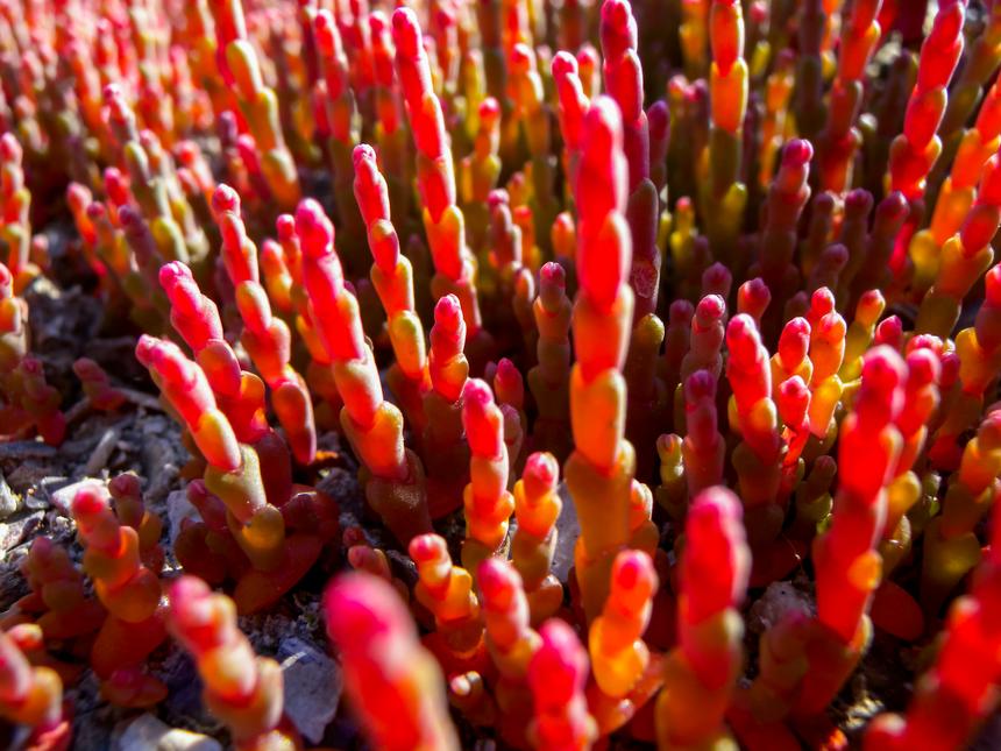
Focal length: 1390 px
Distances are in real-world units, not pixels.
the point at column 458, row 280 to the point at column 697, row 640 dist	6.5 cm
measured depth of the gray rock fragment near column 310, row 687	14.6 cm
Euclidean distance the point at column 72, row 622 to the gray rock fragment near column 310, row 687	2.6 cm
nearer to lens (the point at column 697, row 640 / the point at column 441, row 355)	The point at column 697, row 640
